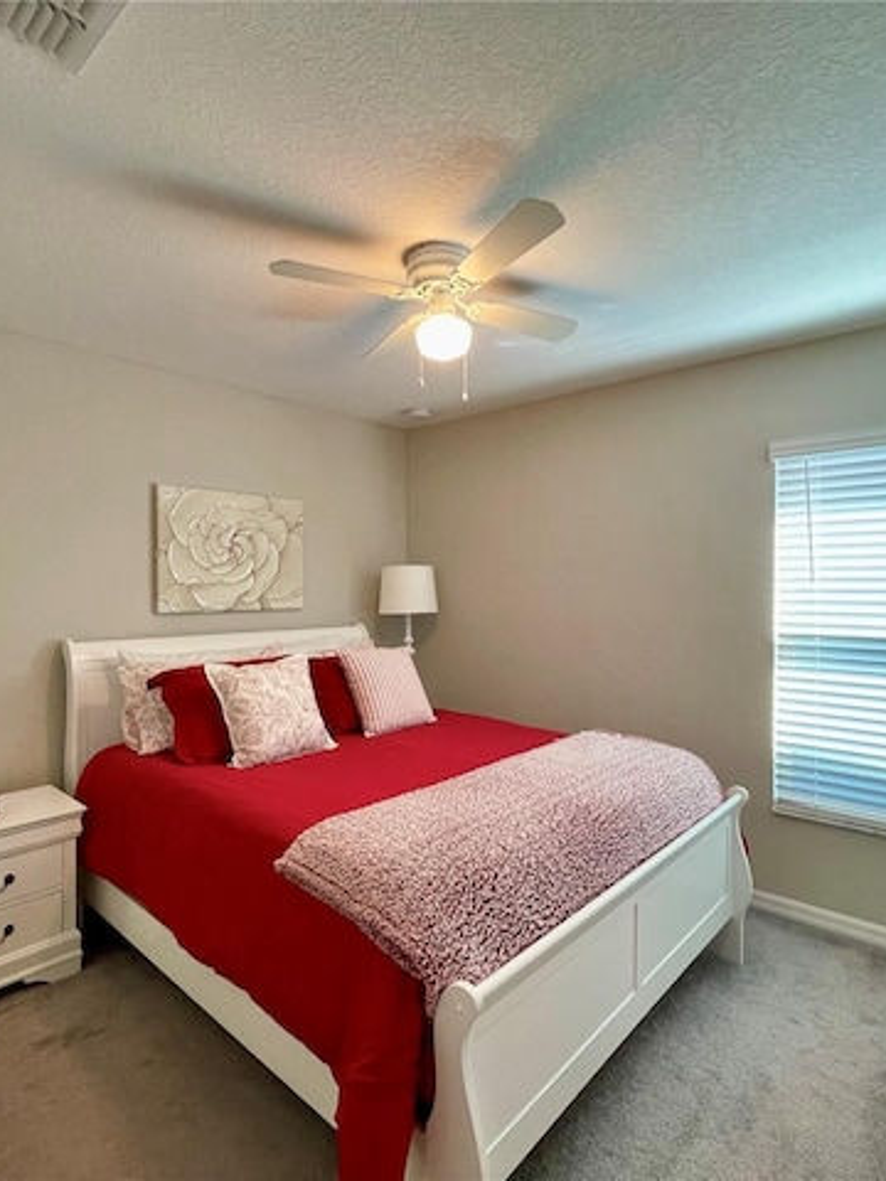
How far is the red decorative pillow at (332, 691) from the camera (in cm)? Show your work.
Opposite edges: (320, 655), (347, 736)
True span ≈ 40.3 cm
Apparent span = √((347 - 320)² + (736 - 655)²) = 85 px
Focal length ≈ 650 px
Distance from the camera = focal length × true span / apparent span = 650 × 40.3 / 85 = 308.2 cm
